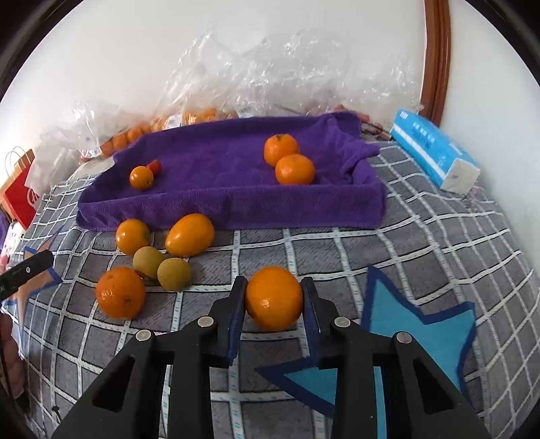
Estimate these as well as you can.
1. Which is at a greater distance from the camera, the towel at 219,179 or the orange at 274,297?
The towel
